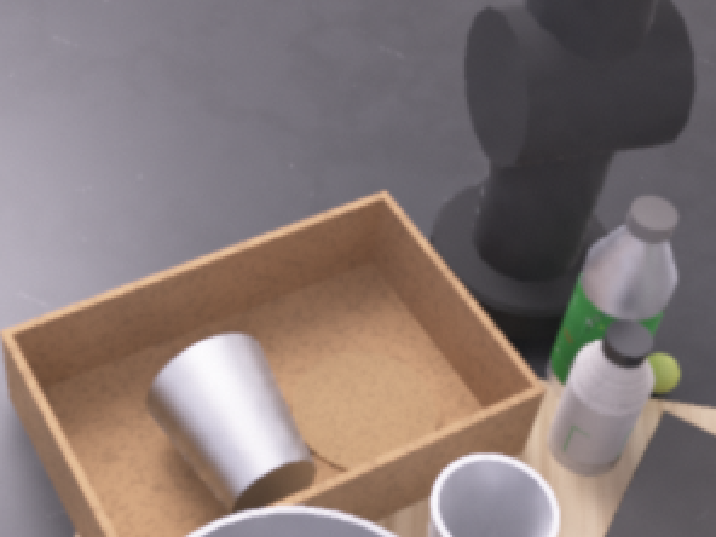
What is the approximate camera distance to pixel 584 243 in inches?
41.24

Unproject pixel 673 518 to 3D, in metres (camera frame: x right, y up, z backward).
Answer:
(0.203, -0.161, -0.891)

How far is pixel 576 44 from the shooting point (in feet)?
2.815

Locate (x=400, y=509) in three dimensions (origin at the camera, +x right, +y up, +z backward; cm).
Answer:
(2.8, -16.1, -91.3)

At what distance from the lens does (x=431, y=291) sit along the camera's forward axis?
98.2cm

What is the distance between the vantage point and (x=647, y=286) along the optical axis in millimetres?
889

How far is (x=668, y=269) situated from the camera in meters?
0.894

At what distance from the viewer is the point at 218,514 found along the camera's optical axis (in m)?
0.893

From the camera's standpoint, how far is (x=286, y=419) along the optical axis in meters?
0.865

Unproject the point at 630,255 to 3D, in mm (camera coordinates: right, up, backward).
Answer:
(174, 9, -882)

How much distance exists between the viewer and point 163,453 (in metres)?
0.918

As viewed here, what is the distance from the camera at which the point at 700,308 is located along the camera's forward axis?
3.492 ft
